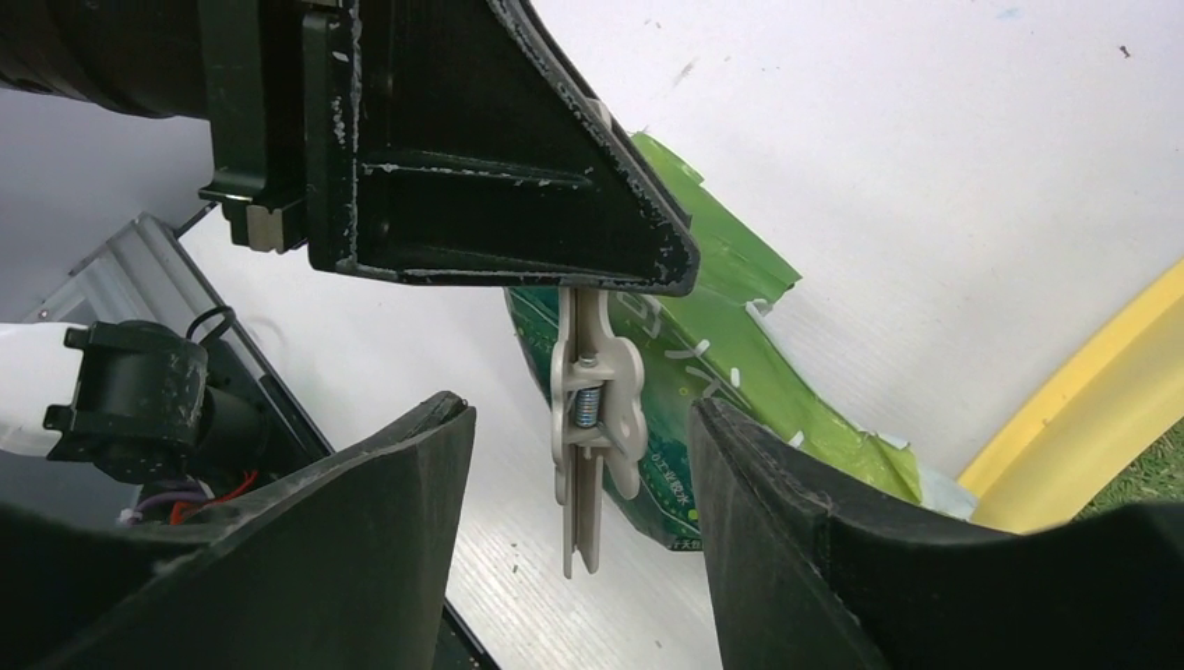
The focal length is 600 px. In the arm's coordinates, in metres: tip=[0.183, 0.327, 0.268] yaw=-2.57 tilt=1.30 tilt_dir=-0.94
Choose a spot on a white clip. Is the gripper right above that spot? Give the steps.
White clip: at (598, 373)
Going straight down, the gripper lands at: (577, 405)
Gap right in the picture ≈ 0.006 m
Gap up in the picture ≈ 0.006 m
Picture right, in the arm's axes = (cos(yaw), sin(yaw)) = (cos(-2.57), sin(-2.57)) = (-0.841, -0.541)
Picture up, in the arm's axes = (-sin(yaw), cos(yaw)) = (0.541, -0.841)
Move = gap right · picture right + gap up · picture up = 0.006 · (-0.841, -0.541) + 0.006 · (0.541, -0.841) = (-0.002, -0.008) m
Target = tip + move = (0.183, 0.327) + (-0.002, -0.008) = (0.181, 0.319) m
Length of the move = √((-0.002)² + (-0.008)²) = 0.008 m
Lined up (within 0.02 m)? 0.008 < 0.02, so yes
